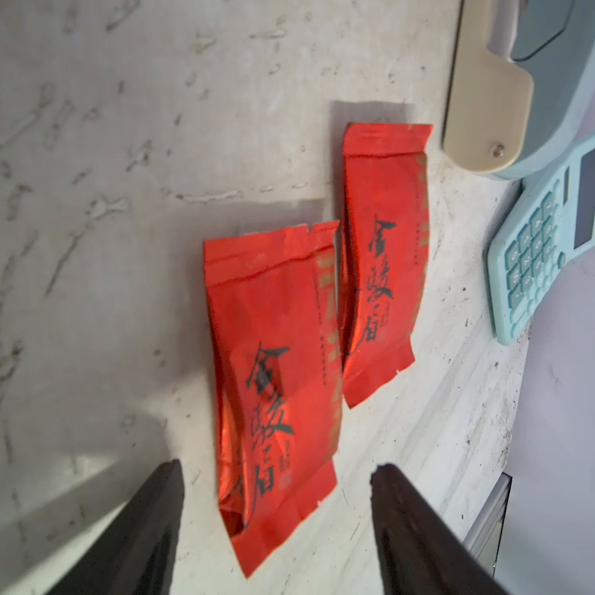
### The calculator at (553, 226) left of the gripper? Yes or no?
no

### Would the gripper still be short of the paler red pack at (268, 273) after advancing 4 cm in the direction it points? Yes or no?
no

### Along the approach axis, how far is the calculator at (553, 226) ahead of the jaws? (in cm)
20.9 cm

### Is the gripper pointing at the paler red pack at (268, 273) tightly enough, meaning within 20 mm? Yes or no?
no

